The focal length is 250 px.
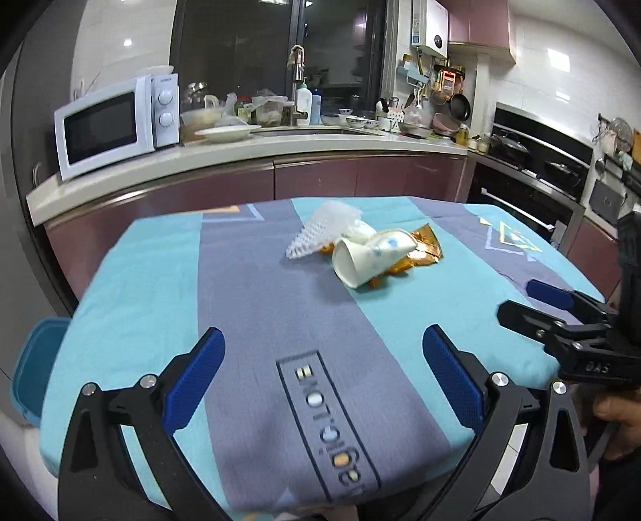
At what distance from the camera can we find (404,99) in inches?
58.63

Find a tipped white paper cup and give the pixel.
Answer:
(371, 257)

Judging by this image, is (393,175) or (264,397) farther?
(393,175)

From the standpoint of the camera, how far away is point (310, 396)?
6.83 inches

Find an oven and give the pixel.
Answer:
(533, 188)

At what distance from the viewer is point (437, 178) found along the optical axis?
1308mm

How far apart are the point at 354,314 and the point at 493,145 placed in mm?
1880

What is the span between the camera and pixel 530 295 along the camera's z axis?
7.58 inches

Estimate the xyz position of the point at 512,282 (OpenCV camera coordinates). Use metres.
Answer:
(0.306, 0.037, 0.311)

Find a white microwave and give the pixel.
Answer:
(116, 126)

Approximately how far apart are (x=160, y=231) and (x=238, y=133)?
1.500 feet

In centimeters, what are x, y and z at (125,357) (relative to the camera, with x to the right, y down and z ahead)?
(-19.3, 9.6, 16.9)

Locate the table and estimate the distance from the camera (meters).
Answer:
[140,281], 0.259 meters

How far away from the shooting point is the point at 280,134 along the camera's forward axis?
36.94 inches

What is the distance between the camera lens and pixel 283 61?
3.496 feet

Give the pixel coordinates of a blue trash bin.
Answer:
[34,369]

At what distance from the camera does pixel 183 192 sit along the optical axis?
0.56 metres

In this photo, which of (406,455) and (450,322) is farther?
(450,322)

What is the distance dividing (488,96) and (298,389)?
2398mm

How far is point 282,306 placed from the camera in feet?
0.83

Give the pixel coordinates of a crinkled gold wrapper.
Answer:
(421, 251)

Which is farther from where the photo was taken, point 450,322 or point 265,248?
point 265,248

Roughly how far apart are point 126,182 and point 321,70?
139.5 centimetres
